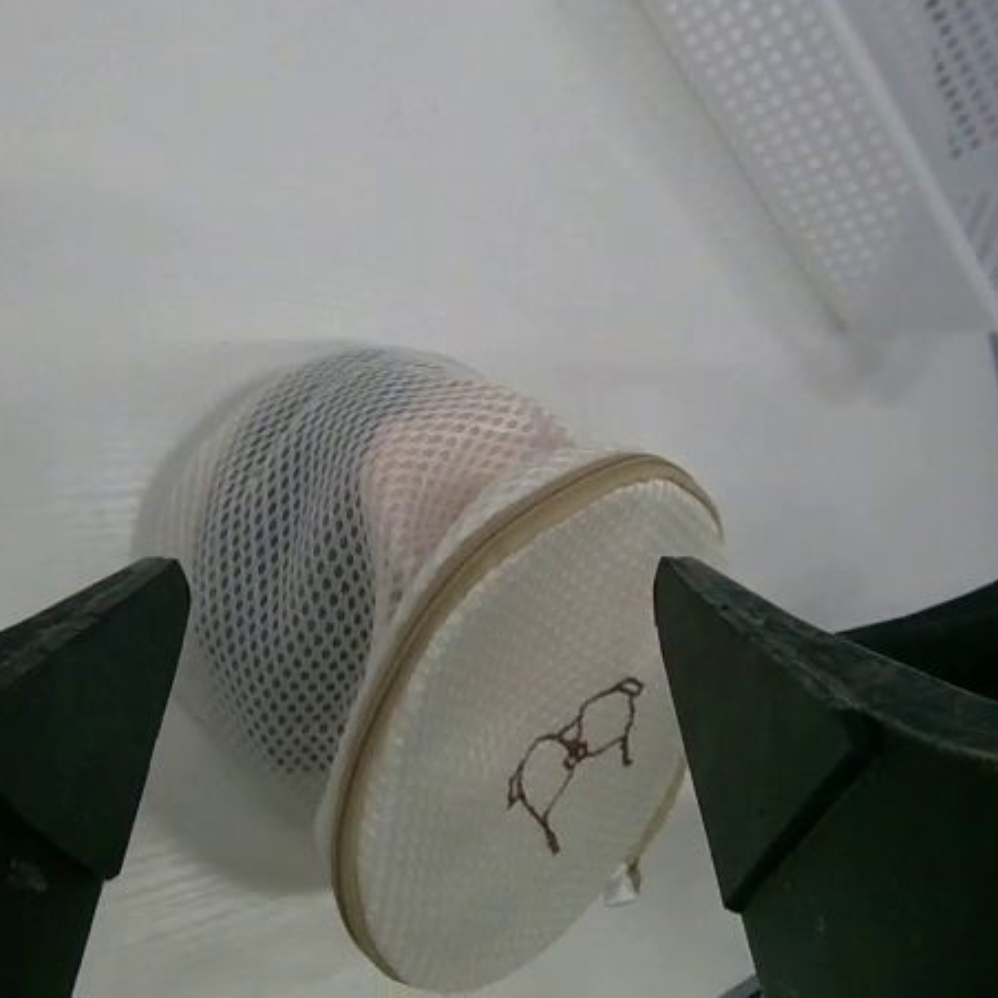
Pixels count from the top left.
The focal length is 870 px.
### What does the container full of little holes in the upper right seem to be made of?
It seems to be made of plastic.

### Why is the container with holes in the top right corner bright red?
It isn't red; that container is white.

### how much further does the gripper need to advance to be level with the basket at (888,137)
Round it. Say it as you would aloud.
Thirty-three centimetres.

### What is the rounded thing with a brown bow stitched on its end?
A mesh laundry bag

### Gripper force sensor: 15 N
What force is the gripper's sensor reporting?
15 N

